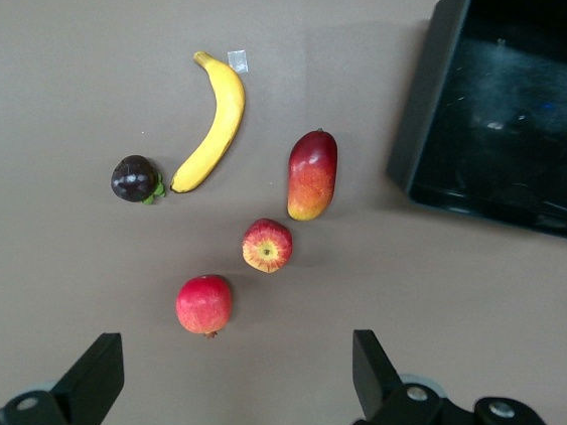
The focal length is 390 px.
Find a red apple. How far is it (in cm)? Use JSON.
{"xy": [267, 244], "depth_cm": 50.8}
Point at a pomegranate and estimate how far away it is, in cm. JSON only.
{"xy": [204, 301], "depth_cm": 52.2}
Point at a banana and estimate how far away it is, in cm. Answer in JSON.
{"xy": [204, 158], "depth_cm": 51.5}
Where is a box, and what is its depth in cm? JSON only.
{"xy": [488, 147], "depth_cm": 53.9}
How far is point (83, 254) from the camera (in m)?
0.578
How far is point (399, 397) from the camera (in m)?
0.104
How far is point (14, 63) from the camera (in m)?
0.532
